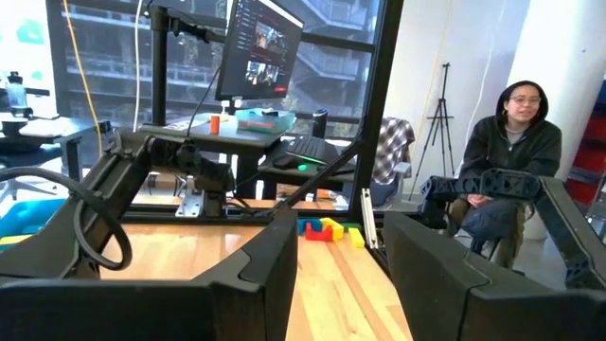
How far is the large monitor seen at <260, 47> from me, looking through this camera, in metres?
1.14 metres
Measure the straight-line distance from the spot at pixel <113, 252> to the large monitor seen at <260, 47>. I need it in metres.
0.87 metres
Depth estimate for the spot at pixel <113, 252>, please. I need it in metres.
0.57 metres
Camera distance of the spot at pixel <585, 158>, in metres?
3.05 metres
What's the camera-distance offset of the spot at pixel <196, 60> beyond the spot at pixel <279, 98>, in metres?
1.40 metres
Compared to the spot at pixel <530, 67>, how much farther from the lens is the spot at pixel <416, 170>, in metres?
1.09 metres
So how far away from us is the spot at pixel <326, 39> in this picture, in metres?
3.41 metres
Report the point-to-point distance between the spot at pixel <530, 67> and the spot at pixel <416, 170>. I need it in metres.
1.52 metres
